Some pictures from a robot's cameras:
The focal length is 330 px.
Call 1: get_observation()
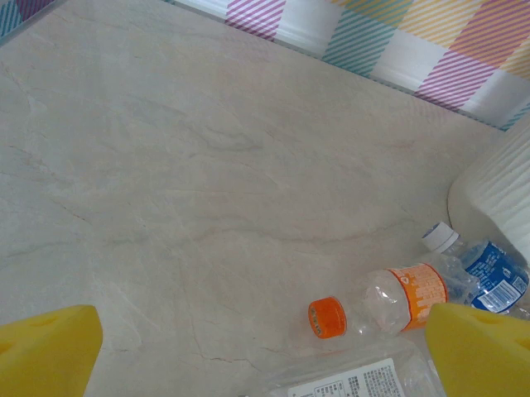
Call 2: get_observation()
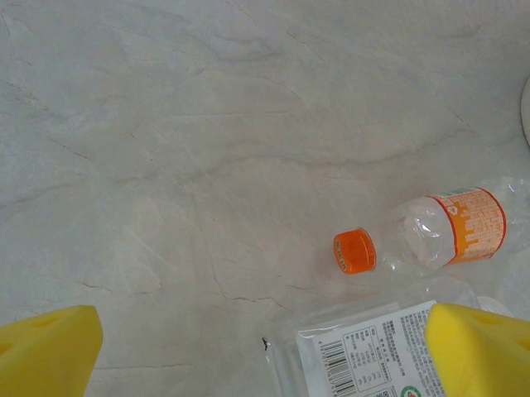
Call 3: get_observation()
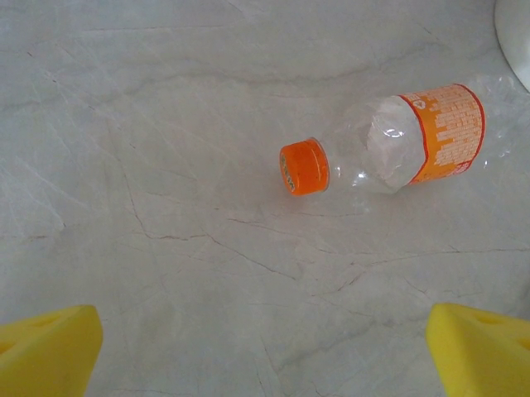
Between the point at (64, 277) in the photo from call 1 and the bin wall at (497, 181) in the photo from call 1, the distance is forty-three centimetres.
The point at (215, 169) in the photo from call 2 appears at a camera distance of twenty-seven centimetres.
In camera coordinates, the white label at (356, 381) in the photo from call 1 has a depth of twenty-two centimetres.
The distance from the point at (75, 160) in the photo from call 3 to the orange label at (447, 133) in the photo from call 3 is twenty-two centimetres.
